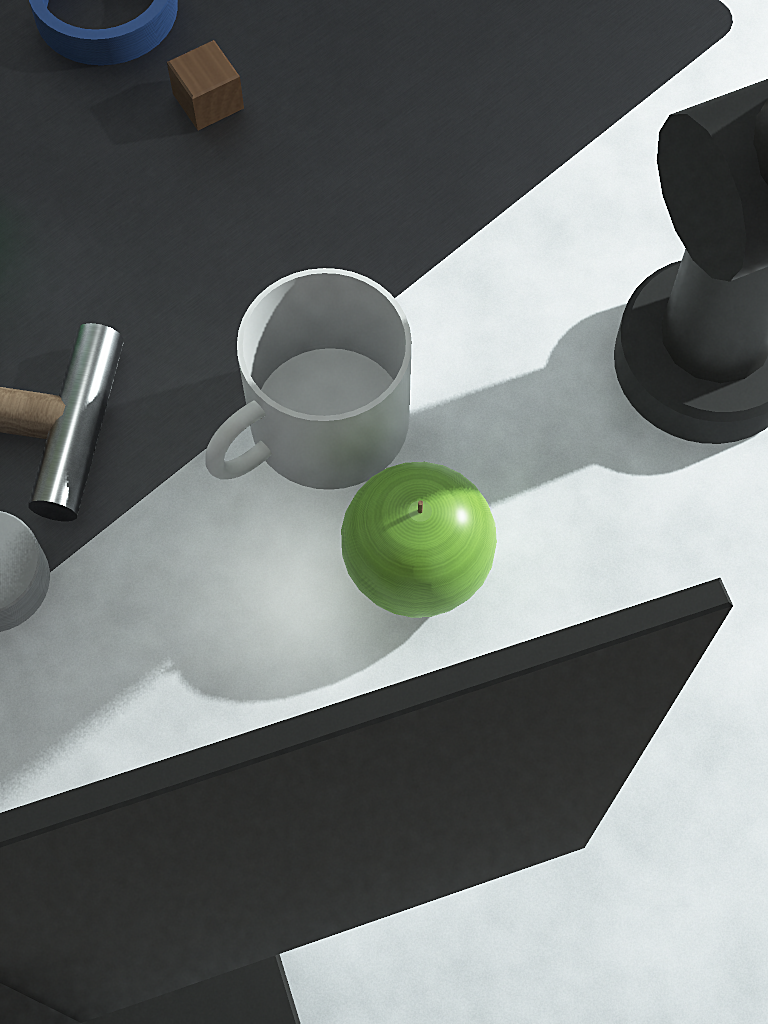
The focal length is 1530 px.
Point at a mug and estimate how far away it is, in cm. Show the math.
Pixel: (321, 371)
Edges: (302, 485), (323, 268)
Size in pixels = sqrt((323 - 302)^2 + (485 - 268)^2) = 218 px
True size ≈ 12.0 cm
Distance from the camera = focal length * true size / size in pixels = 1530 * 12.0 / 218 = 84.2 cm
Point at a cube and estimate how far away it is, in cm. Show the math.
Pixel: (205, 85)
Edges: (189, 51), (222, 118)
Size in pixels = sqrt((222 - 189)^2 + (118 - 51)^2) = 75 px
True size ≈ 4.4 cm
Distance from the camera = focal length * true size / size in pixels = 1530 * 4.4 / 75 = 89.8 cm
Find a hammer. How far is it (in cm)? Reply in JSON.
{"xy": [66, 421], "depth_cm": 83.3}
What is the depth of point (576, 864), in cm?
76.5
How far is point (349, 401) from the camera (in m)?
0.86
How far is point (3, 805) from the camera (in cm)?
77.6
